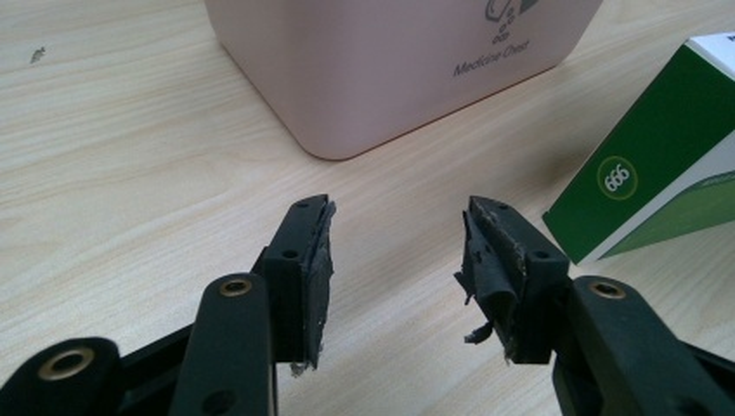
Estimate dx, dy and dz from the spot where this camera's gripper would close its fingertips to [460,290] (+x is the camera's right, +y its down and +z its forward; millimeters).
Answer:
(29, 28, 44)

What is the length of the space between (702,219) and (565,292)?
5.87 inches

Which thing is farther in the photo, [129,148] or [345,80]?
[129,148]

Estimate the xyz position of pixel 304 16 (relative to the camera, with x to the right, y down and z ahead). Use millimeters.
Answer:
(-21, -66, 130)

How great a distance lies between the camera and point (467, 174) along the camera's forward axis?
0.635ft

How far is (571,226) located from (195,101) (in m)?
0.20

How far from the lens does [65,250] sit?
15.3 centimetres

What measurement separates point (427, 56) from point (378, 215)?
7.4 cm

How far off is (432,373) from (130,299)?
0.12m

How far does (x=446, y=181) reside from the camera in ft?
0.62

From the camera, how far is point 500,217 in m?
0.09

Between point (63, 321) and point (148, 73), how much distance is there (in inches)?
5.86

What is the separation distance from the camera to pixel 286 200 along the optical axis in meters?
0.18

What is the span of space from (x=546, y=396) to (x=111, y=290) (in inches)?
6.63

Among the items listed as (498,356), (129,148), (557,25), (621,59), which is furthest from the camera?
(621,59)

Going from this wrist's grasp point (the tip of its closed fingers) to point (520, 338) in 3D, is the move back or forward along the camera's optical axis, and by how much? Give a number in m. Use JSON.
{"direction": "back", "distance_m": 0.037}

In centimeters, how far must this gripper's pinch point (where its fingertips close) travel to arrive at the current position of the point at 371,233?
5.7

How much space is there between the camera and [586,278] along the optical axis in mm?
70

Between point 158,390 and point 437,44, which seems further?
point 437,44

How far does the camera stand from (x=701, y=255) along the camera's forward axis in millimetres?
176

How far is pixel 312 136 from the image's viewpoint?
17.7 cm

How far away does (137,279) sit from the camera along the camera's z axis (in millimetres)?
148

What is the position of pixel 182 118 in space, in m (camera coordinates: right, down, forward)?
(-0.099, -0.048, 0.202)

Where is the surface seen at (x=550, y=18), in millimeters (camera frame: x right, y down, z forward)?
(99, -101, 199)

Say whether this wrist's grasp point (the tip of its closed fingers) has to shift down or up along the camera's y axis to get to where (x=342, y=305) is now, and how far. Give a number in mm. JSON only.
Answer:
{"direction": "down", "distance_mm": 33}

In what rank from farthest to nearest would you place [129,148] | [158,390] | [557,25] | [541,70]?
1. [541,70]
2. [557,25]
3. [129,148]
4. [158,390]
